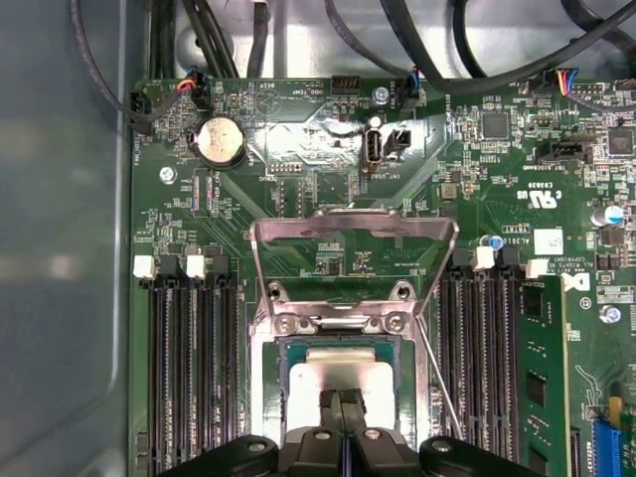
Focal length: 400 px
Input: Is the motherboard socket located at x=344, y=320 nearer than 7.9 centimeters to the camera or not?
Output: No.
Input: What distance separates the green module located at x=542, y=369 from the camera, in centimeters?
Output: 15
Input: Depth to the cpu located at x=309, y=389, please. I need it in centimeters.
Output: 16
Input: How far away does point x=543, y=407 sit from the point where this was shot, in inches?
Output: 6
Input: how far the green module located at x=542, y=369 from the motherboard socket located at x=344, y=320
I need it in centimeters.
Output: 8
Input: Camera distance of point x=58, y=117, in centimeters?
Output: 13
